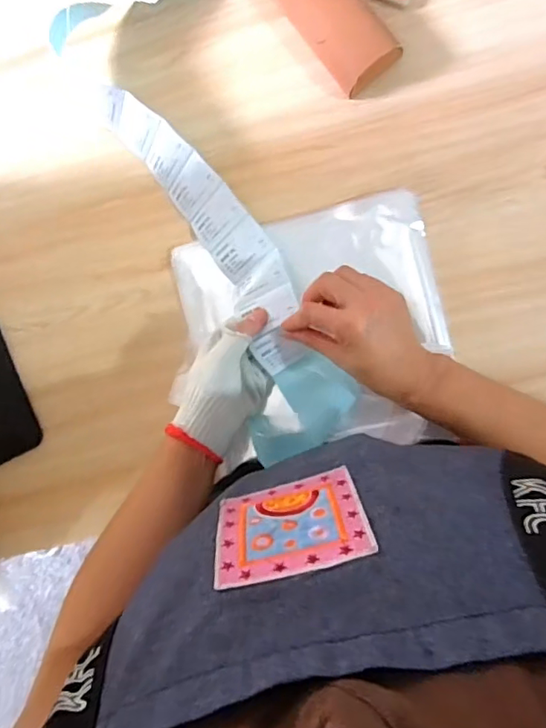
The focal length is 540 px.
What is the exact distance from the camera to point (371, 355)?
0.414m

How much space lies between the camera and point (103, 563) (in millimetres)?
430

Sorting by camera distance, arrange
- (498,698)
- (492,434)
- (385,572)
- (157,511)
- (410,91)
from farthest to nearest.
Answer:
(410,91), (157,511), (492,434), (385,572), (498,698)

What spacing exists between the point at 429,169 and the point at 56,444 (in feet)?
1.557

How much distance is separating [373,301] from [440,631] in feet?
0.818

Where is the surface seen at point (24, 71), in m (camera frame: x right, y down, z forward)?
(-0.257, -0.303, 0.537)

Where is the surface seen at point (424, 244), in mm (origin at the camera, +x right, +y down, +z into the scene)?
(145, -116, 512)

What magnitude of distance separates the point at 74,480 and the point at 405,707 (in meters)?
0.444

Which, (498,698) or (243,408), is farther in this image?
(243,408)

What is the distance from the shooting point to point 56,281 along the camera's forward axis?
1.899 ft

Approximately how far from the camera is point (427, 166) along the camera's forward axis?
0.526 meters

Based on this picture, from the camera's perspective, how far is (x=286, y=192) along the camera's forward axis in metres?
0.529

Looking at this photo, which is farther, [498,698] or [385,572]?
[385,572]

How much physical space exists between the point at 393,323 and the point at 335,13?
302mm

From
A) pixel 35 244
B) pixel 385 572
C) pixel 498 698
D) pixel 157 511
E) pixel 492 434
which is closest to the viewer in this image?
pixel 498 698

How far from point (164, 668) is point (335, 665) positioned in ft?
0.251

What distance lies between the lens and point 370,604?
245 millimetres

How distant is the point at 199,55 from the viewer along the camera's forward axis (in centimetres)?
53.6

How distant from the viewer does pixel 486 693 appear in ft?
0.653

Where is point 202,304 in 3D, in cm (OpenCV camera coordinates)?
(-7.0, -5.9, 52.8)

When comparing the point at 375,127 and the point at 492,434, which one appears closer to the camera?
the point at 492,434

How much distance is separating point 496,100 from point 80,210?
0.442 meters

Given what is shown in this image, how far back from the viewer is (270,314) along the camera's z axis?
19.04 inches
